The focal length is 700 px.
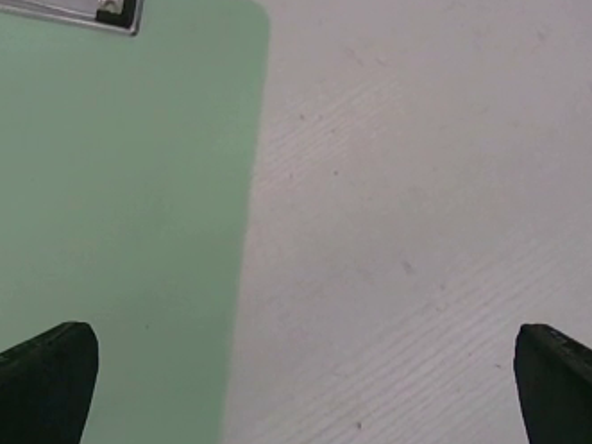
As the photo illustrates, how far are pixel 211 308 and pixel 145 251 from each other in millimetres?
39

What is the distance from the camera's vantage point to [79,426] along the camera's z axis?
144 mm

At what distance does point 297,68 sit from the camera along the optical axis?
34.3 centimetres

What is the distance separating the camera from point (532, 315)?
0.346 meters

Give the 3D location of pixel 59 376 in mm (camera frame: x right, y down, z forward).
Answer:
(-44, 29, 132)

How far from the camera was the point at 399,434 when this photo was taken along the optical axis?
32.4 centimetres

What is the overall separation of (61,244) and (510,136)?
0.225m

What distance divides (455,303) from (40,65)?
0.727ft

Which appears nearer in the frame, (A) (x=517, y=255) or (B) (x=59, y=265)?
(B) (x=59, y=265)

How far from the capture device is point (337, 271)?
331 millimetres

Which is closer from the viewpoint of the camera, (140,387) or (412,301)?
(140,387)

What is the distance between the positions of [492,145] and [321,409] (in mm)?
158

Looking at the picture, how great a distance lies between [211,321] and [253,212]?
5.4 cm

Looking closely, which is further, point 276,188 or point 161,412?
point 276,188

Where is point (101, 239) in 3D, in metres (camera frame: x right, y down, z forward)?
(-0.086, 0.008, 0.313)

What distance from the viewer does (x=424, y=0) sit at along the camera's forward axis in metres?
0.362

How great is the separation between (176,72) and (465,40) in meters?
0.149

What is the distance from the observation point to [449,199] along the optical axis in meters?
0.347

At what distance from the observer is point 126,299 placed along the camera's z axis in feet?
1.018

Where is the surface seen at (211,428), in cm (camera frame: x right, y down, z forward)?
(-3.7, 9.2, 30.8)

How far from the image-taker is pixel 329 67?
13.64 inches
